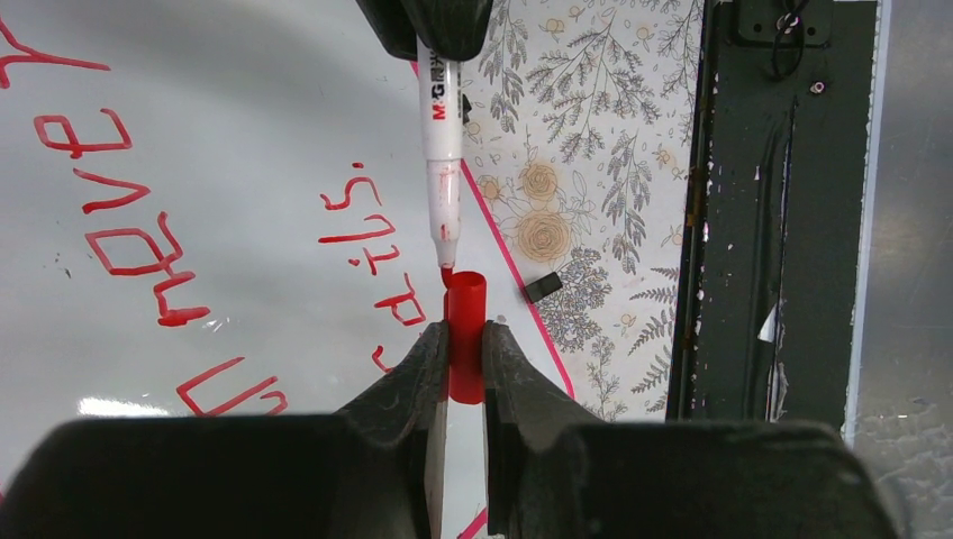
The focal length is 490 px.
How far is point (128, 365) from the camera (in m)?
0.184
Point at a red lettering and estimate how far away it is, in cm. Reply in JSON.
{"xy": [41, 120], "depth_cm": 18.8}
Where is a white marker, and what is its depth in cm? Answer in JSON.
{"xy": [442, 112], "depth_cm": 11.2}
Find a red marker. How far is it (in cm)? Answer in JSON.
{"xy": [464, 300], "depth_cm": 13.5}
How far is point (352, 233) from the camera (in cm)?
26.6
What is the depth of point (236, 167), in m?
0.234
